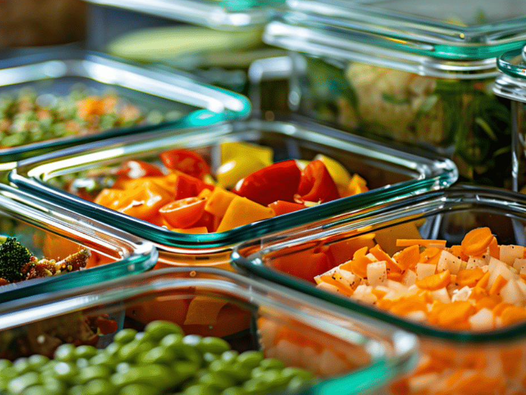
Please give distance of the meal prep container at 205,142 from the diced carrot at 419,242. (Unit: meters) Answer: Approximately 0.158 metres.
Depth check: is the meal prep container at 205,142 in front of the diced carrot at 419,242 from the camera's point of view? Yes or no? Answer: No.
Could you work out the distance between the spot at pixel 359,275 and the sliced red bell pepper at 271,183? (Unit: meters) Answer: Approximately 0.094 metres.
